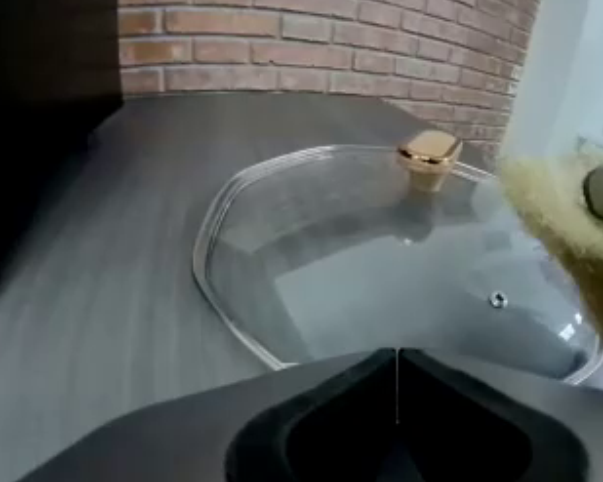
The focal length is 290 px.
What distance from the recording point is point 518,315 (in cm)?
13.7

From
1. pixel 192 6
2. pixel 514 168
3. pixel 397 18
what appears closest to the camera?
pixel 514 168

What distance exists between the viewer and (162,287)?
17.3 cm

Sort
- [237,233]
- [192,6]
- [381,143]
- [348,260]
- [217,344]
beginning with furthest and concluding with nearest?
1. [192,6]
2. [381,143]
3. [237,233]
4. [348,260]
5. [217,344]

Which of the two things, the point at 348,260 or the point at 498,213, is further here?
the point at 498,213

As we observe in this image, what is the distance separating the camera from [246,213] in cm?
23.2

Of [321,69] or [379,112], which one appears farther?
[321,69]

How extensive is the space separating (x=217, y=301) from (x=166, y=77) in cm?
60.4

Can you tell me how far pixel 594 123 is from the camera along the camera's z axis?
0.69 meters

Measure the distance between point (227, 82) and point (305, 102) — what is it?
19.1 centimetres

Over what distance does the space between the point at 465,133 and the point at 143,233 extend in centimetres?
97.5

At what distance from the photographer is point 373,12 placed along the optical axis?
568mm

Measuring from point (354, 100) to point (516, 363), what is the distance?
645 millimetres

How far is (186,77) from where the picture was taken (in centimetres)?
58.5

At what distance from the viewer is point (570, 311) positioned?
0.13m

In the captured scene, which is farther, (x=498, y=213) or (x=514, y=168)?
(x=498, y=213)

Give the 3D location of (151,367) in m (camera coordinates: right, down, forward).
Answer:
(-0.070, 0.058, 0.133)

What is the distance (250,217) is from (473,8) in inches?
34.91

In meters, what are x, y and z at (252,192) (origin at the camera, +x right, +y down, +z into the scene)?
(-0.043, -0.042, 0.261)

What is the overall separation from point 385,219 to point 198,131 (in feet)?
0.97

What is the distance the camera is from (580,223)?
8.7cm

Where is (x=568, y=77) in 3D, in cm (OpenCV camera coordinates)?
(80.5, -51.3, 57.8)

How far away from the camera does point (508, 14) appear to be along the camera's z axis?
601 mm
